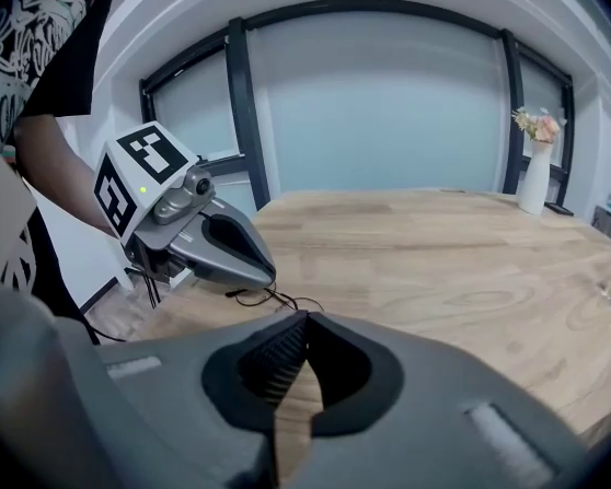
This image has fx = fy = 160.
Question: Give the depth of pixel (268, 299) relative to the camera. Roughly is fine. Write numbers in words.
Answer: Two hundred one millimetres.

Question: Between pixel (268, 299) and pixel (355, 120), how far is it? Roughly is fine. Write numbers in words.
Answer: One thousand twenty-one millimetres.

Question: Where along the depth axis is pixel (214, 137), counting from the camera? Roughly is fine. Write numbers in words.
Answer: Nine hundred twenty-nine millimetres.

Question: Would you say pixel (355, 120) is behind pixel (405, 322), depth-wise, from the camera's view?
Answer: Yes.

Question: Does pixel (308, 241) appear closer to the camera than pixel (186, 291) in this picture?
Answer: No.

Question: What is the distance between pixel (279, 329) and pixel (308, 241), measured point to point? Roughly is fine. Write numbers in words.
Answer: Two hundred thirty-six millimetres.

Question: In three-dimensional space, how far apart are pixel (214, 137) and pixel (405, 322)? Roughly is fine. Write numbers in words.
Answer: One thousand three hundred fifty-seven millimetres.

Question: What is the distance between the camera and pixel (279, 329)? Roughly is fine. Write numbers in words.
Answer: Eighty-two millimetres.

